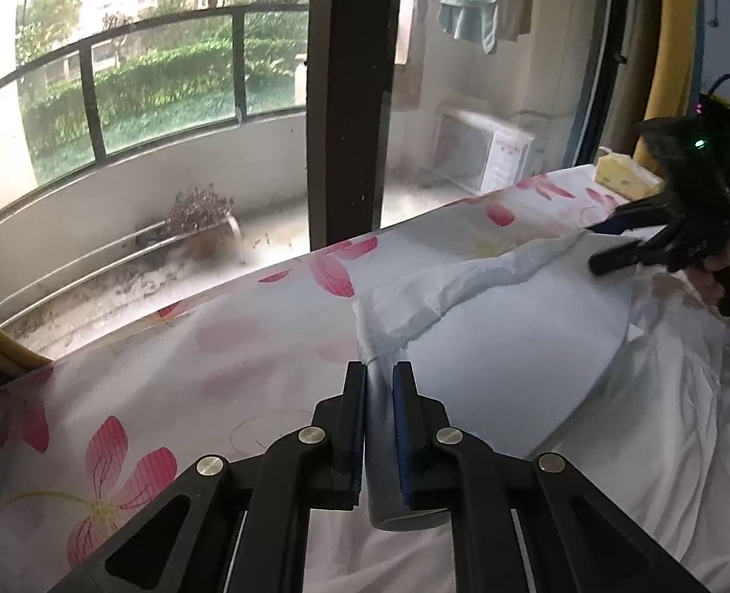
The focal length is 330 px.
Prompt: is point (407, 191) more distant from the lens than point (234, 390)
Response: Yes

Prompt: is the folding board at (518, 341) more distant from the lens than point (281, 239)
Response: No

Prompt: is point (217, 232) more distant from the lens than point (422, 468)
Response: Yes

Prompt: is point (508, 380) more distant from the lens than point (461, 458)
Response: Yes

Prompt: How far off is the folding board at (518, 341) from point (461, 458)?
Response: 112 mm

